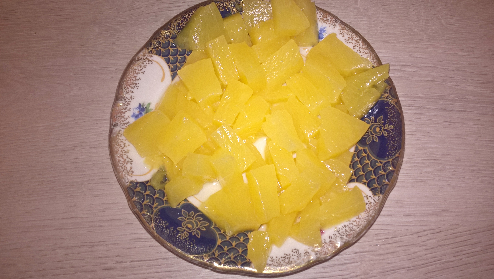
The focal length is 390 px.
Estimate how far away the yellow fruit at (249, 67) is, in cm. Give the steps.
Edge pixels: (239, 42), (258, 90)
True span ≈ 3.5 cm
Span in the image = sqrt((258 - 239)^2 + (90 - 42)^2) = 52 px
Depth = focal length * true span / span in the image = 390 * 3.5 / 52 = 26.2 cm
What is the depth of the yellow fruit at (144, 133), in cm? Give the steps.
Edge pixels: (135, 147), (169, 119)
True span ≈ 2.9 cm
Span in the image = sqrt((169 - 135)^2 + (147 - 119)^2) = 44 px
Depth = focal length * true span / span in the image = 390 * 2.9 / 44 = 25.7 cm
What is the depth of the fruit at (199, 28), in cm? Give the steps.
Edge pixels: (176, 45), (219, 11)
True span ≈ 3.8 cm
Span in the image = sqrt((219 - 176)^2 + (45 - 11)^2) = 55 px
Depth = focal length * true span / span in the image = 390 * 3.8 / 55 = 26.9 cm
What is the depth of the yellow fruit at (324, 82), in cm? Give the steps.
Edge pixels: (307, 56), (340, 93)
True span ≈ 3.4 cm
Span in the image = sqrt((340 - 307)^2 + (93 - 56)^2) = 50 px
Depth = focal length * true span / span in the image = 390 * 3.4 / 50 = 26.5 cm
